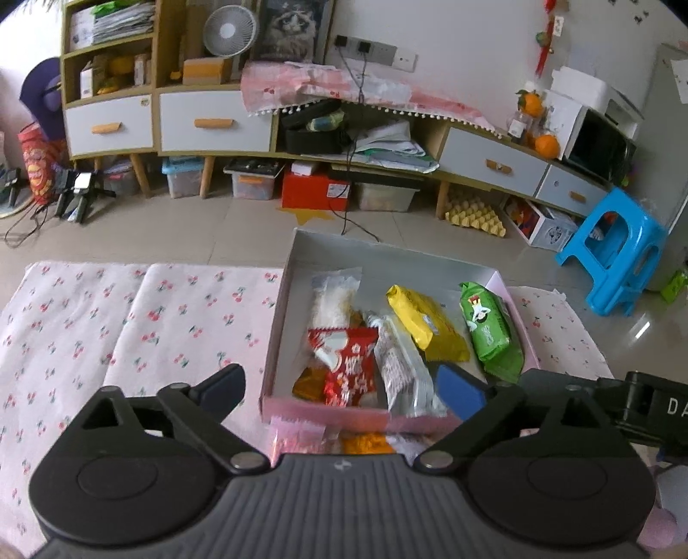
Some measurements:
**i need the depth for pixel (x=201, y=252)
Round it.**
Roughly 83 cm from the viewpoint.

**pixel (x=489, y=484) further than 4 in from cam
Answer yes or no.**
No.

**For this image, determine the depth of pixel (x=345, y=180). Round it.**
It's 101 cm away.

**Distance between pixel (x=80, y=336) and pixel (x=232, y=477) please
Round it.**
It's about 29 cm.

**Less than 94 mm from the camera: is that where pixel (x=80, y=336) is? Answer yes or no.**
No.

